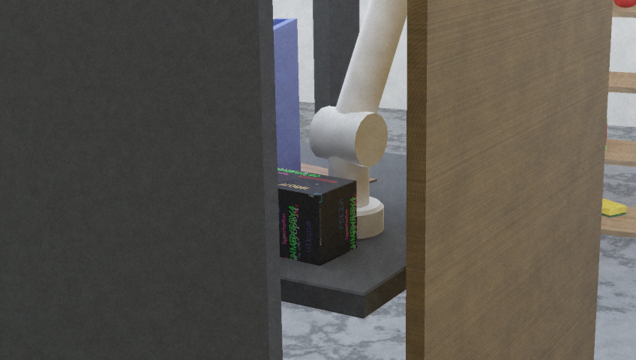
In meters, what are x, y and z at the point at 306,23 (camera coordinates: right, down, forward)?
(-0.058, -0.774, 5.314)

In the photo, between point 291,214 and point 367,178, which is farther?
point 367,178

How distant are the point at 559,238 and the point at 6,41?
28.20 inches

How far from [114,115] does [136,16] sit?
0.093 meters

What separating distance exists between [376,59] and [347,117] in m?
0.075

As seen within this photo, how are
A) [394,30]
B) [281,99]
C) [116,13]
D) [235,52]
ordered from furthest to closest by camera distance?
[281,99], [394,30], [116,13], [235,52]

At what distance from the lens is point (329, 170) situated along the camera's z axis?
4.035 ft

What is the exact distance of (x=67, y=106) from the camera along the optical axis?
965 mm

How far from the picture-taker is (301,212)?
1.143 metres

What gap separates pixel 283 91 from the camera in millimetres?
1370

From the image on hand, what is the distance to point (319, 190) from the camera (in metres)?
1.140

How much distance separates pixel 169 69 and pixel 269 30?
9.9cm

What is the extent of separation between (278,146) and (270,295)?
483mm

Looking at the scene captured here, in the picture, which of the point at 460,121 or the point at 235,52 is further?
the point at 460,121

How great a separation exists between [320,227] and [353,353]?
138.7 cm

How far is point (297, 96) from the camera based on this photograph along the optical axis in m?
1.446

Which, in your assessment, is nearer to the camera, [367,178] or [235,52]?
[235,52]

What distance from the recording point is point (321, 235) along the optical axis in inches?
44.80

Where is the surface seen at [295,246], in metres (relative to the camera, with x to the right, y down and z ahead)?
(-0.024, 0.072, 1.158)

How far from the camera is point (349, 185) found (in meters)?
1.169

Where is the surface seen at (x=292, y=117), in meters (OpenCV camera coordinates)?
(-0.033, -0.083, 1.426)

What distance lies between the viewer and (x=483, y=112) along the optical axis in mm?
1082

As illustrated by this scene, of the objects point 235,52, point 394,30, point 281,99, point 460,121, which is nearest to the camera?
point 235,52
